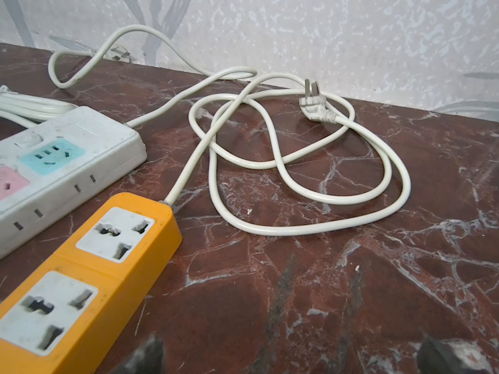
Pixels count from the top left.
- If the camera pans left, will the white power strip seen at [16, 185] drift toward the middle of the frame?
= yes
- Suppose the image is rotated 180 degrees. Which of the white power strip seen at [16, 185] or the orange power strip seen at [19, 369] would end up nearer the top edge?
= the orange power strip
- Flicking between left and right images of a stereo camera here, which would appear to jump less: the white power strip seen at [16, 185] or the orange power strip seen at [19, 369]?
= the white power strip
